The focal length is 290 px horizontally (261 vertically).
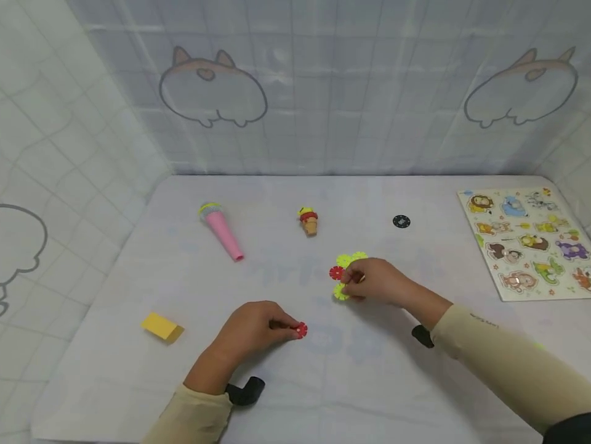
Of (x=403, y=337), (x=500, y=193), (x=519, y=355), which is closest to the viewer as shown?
(x=519, y=355)

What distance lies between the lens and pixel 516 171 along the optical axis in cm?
67.7

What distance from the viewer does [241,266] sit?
0.600 metres

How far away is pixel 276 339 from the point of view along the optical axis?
46.1 centimetres

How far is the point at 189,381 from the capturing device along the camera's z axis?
1.317ft

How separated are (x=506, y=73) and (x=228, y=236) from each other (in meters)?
0.646

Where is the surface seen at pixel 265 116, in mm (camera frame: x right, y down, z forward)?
(-63, -247, 616)

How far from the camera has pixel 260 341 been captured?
432mm

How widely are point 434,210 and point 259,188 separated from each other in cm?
43.2

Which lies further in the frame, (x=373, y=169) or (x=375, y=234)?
(x=373, y=169)

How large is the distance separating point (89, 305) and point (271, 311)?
369 mm

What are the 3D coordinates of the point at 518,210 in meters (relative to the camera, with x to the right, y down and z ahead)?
(0.501, -0.030, 0.592)

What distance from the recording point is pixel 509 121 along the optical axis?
581 mm

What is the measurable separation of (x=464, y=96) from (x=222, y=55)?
18.32 inches

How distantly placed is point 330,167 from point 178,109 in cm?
36.4

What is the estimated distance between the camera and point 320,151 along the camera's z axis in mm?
683

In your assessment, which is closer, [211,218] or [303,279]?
[303,279]

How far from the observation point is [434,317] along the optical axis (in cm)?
38.3

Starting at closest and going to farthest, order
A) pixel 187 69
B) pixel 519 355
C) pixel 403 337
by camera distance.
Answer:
pixel 519 355
pixel 403 337
pixel 187 69

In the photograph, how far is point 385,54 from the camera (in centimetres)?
48.1

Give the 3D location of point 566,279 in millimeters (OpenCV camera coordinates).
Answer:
(511, 120, 488)

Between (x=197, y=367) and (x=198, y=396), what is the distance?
44 mm

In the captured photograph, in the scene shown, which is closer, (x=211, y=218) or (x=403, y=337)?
(x=403, y=337)
